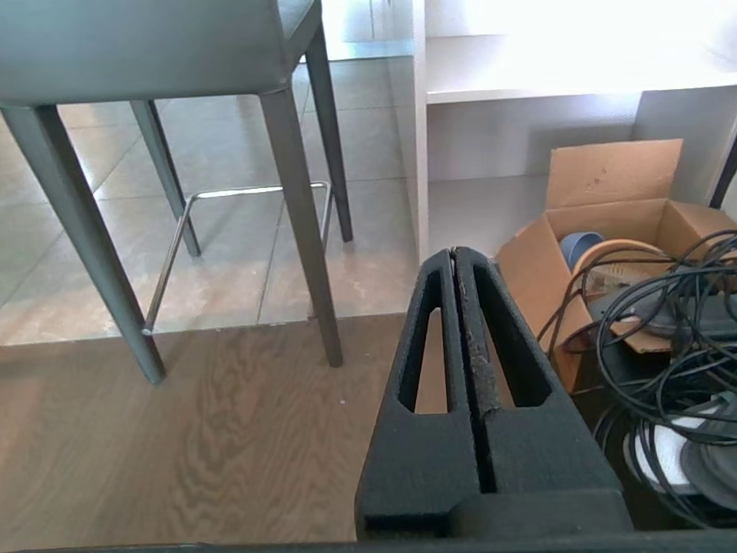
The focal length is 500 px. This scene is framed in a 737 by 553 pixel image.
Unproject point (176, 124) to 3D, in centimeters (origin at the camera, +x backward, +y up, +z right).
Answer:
(-199.9, 59.5, -74.3)

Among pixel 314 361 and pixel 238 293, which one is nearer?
pixel 314 361

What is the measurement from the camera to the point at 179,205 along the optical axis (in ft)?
3.97

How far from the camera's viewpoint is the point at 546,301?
0.78 metres

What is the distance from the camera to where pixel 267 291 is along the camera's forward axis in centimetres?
117.1

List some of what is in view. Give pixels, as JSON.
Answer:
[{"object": "grey stool", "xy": [289, 192]}]

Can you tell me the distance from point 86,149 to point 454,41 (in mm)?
1497

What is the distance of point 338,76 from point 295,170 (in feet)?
5.78

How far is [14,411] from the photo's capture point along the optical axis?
97.5 centimetres

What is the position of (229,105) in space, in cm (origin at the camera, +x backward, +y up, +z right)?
(-212.7, 72.0, -57.5)

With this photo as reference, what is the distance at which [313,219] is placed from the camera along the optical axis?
0.78 m

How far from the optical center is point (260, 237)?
135.0 centimetres

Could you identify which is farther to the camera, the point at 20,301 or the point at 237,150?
the point at 237,150

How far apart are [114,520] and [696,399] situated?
84.1 cm

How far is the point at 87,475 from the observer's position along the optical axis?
2.810 ft

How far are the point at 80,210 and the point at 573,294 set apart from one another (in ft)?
2.48

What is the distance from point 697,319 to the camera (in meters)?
0.52

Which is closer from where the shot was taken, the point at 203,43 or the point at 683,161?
the point at 203,43
